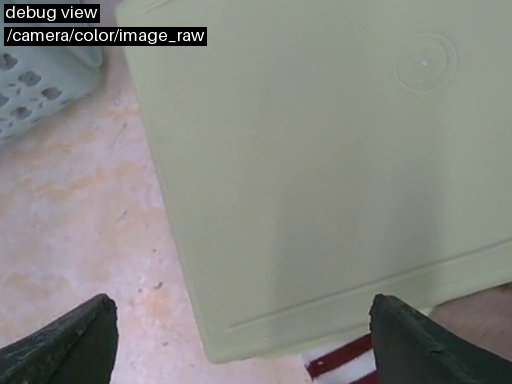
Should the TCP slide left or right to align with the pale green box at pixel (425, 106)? Right.
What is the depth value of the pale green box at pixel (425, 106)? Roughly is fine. About 0.22 m.
